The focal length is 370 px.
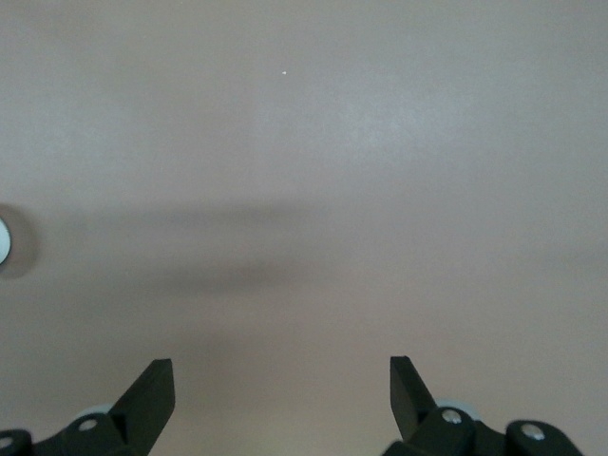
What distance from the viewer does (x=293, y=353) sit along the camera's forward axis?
0.579m

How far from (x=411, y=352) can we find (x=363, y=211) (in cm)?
23.7

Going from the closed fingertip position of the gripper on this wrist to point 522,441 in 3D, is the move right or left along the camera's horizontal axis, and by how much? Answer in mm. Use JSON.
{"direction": "right", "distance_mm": 65}

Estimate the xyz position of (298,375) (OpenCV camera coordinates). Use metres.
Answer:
(-0.012, 0.233, 0.585)

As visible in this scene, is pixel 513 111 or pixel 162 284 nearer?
pixel 513 111

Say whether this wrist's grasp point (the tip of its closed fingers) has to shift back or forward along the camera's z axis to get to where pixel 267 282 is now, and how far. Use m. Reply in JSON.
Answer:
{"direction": "forward", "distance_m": 0.400}

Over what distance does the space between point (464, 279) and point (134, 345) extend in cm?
52.7

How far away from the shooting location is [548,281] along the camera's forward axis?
0.550m

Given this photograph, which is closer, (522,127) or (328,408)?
(522,127)

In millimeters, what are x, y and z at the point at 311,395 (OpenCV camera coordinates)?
(8, 268, 589)

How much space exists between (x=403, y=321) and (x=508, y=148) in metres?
0.297

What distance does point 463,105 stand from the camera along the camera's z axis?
20.28 inches

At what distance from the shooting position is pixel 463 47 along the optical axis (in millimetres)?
503

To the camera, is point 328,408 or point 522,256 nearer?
point 522,256

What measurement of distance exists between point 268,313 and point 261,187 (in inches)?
7.61

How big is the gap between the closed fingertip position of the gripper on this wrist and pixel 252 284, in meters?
0.408

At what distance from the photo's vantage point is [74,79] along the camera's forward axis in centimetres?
52.8

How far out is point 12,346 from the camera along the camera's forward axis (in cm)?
59.1

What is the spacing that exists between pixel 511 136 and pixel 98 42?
1.980 ft

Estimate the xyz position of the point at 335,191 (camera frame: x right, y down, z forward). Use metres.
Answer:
(0.043, -0.056, 0.540)

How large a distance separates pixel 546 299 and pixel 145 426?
1.978 feet

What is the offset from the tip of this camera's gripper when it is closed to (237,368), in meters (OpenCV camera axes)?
(-0.099, 0.162, 0.422)

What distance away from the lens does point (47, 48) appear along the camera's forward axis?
523 mm

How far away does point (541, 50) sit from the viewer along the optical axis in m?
0.500

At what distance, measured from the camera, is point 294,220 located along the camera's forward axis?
0.548m
